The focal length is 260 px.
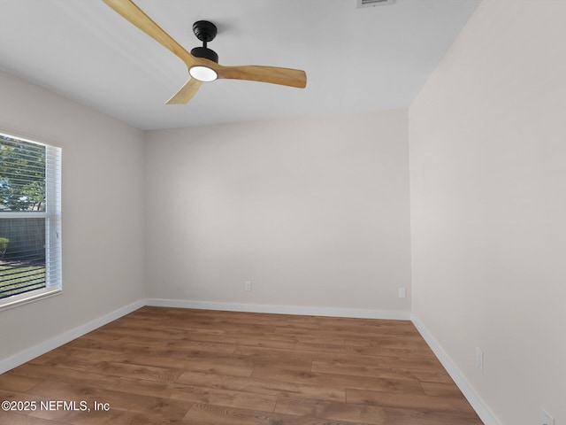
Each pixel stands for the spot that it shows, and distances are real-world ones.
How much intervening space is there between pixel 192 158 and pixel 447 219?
3077 millimetres

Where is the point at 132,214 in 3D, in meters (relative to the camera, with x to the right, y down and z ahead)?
(-2.03, 0.03, 3.55)

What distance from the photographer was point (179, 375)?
2.07 meters

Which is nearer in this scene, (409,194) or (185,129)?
(409,194)

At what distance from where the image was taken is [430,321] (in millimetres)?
2494

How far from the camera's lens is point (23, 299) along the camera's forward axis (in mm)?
2279

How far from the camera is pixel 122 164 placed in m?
3.39

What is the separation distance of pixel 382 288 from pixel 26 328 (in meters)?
3.54

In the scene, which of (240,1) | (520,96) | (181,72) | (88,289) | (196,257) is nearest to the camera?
(520,96)

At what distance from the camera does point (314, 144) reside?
10.9 ft

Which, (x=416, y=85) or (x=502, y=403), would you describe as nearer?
(x=502, y=403)

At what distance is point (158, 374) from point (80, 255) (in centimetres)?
162

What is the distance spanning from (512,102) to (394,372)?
1.98 meters

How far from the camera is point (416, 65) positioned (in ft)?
7.29

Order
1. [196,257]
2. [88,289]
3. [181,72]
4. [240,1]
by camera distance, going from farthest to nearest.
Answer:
[196,257] > [88,289] > [181,72] > [240,1]

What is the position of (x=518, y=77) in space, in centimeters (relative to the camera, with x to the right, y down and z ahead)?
(110, -63, 123)

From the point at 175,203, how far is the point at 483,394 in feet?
11.9

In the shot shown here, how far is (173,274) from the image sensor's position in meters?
3.67

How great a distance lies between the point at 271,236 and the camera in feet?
11.2

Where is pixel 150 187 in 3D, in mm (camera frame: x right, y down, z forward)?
(-1878, -358, 3742)

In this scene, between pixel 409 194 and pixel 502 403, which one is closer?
pixel 502 403

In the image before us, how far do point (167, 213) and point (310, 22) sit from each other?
2.96m

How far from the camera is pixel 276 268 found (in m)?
3.39
